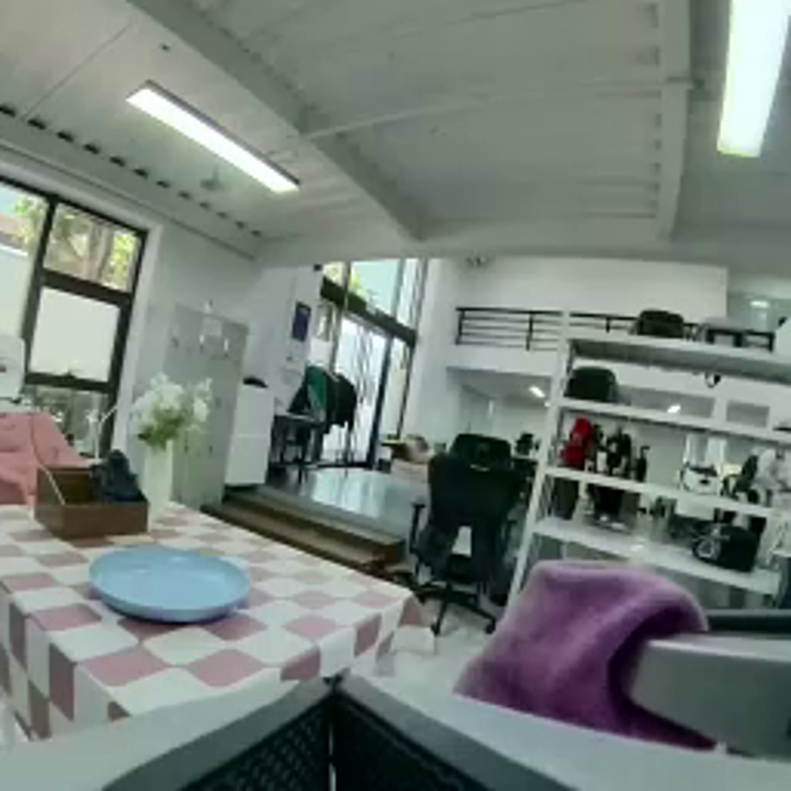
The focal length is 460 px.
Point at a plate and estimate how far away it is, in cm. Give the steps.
Location: (167, 580)
Edges: (90, 584), (247, 584)
Size in the image = 247 - 90 = 157 px
Real size ≈ 23.8 cm
Distance from the camera = focal length × real size / size in the image = 460 × 23.8 / 157 = 69.7 cm
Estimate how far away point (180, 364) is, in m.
3.735
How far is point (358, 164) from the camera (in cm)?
285.3
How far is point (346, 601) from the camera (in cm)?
78.1
